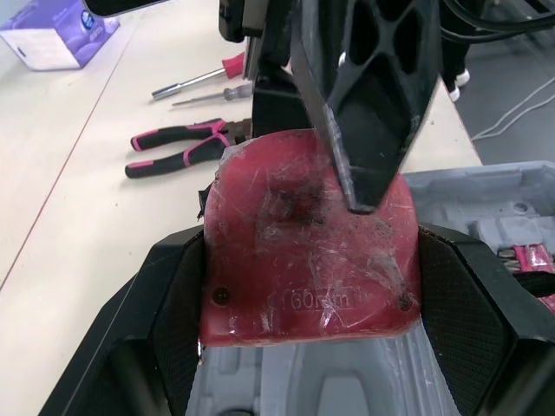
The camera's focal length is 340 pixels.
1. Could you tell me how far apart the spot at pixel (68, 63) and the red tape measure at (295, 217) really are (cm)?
51.3 cm
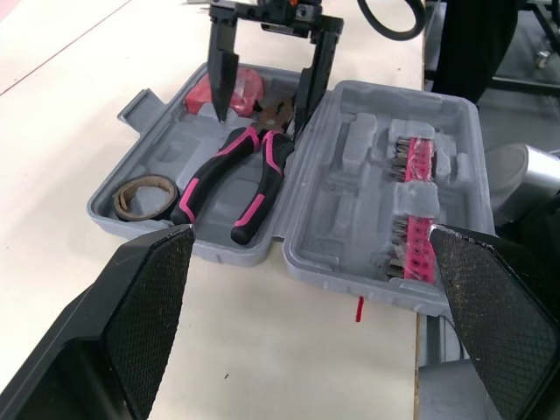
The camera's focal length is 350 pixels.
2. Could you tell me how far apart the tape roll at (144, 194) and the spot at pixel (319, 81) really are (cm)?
14.7 cm
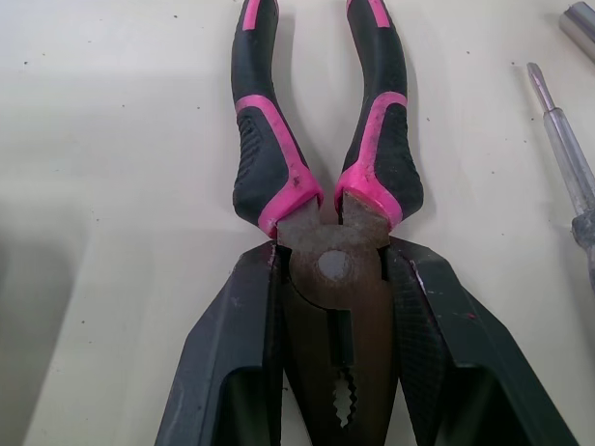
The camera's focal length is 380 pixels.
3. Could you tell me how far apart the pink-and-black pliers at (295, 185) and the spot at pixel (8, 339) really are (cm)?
7.9 cm
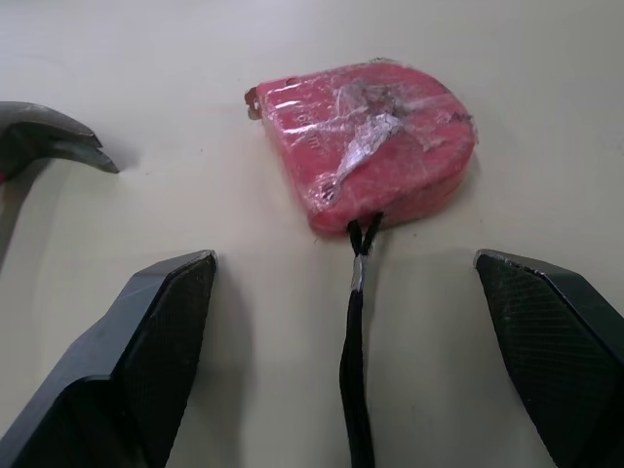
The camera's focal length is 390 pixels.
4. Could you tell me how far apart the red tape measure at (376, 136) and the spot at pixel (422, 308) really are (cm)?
4.8 cm
